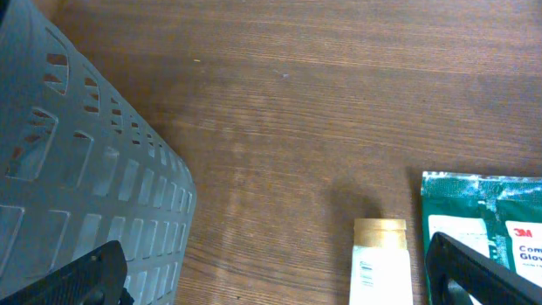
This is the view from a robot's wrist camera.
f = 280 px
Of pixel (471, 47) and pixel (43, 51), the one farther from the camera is pixel (471, 47).
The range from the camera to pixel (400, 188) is 310 millimeters.
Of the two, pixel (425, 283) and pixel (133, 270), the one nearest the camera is pixel (425, 283).
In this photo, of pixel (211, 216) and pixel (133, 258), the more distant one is pixel (211, 216).
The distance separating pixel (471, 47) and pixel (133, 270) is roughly 431 millimeters.
